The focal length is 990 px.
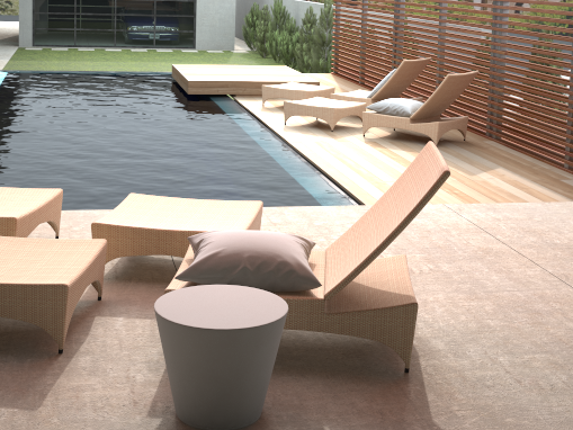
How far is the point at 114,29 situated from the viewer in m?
31.0

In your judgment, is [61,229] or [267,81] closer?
[61,229]

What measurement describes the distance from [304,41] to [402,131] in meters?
12.4

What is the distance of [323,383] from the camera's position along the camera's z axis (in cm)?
396

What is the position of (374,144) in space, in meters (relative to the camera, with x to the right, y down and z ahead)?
(0.98, -0.78, 11.08)

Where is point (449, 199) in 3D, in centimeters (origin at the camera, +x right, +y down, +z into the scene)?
(138, -13, 851)

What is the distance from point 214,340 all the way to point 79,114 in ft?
31.8

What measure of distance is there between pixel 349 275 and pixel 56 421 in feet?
4.03

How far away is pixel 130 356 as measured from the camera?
4151mm

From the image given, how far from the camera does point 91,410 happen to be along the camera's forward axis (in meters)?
3.66

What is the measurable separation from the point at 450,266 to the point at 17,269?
94.3 inches

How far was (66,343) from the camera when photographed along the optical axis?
14.0 ft

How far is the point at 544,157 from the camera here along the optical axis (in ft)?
34.5

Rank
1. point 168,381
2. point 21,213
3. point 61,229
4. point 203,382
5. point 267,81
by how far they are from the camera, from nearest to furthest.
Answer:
point 203,382 → point 168,381 → point 21,213 → point 61,229 → point 267,81

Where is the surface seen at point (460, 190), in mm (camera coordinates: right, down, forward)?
(1545, -220, 8880)

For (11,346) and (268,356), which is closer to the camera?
(268,356)

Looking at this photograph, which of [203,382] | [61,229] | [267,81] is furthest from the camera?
[267,81]

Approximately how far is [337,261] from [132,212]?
1.43 meters

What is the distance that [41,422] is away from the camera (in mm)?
3550

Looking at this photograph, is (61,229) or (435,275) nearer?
(435,275)

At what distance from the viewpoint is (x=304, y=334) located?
14.6 feet

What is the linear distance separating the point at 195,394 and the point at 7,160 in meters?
6.61

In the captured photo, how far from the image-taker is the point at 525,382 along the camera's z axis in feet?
13.3
